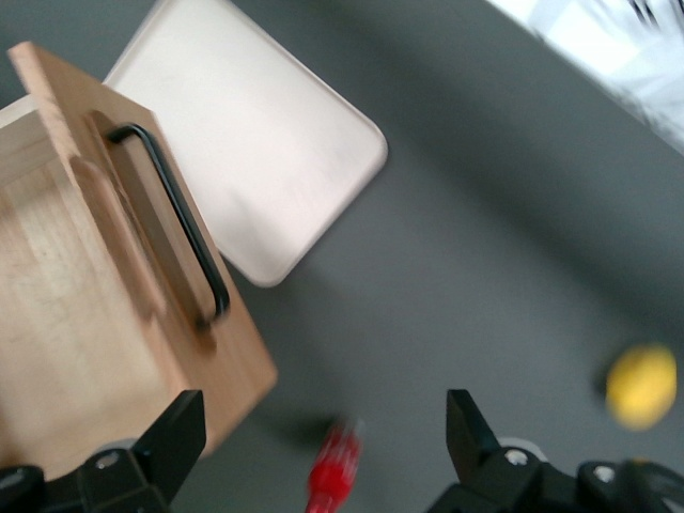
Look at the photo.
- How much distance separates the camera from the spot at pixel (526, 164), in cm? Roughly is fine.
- 53 centimeters.
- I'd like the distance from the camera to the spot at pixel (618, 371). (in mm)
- 518 millimeters.
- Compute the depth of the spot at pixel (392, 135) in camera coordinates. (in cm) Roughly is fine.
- 55 centimeters.
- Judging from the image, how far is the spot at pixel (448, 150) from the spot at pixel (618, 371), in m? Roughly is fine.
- 0.36 meters.
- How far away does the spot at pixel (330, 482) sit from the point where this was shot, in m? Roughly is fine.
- 0.45 meters.
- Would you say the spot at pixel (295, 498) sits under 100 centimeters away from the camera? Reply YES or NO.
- YES.
